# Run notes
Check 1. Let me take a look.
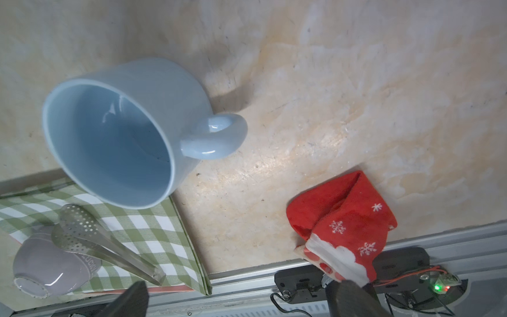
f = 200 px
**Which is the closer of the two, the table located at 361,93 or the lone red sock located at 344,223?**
table

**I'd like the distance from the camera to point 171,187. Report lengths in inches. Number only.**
5.3

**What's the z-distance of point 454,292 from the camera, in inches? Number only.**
10.5

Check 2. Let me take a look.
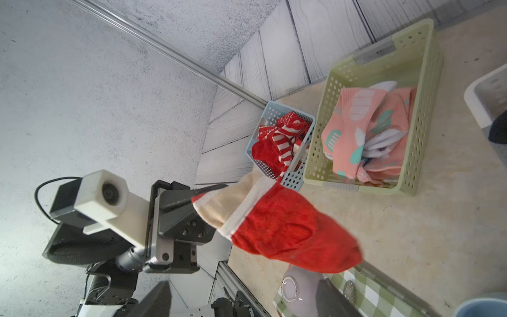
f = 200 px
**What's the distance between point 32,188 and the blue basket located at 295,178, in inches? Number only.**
31.2

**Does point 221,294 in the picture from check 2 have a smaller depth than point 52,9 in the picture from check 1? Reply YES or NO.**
NO

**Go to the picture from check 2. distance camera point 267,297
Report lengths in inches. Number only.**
22.7

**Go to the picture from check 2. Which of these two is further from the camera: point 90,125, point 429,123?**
point 90,125

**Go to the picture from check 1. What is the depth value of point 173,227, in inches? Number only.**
9.8

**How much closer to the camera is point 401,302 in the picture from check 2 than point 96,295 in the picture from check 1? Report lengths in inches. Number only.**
3.1

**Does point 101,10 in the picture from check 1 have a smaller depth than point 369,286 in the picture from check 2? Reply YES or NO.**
YES

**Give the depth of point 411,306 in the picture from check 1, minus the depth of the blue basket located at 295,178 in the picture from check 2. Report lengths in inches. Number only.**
-10.7

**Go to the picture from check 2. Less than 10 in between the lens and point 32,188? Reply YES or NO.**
NO

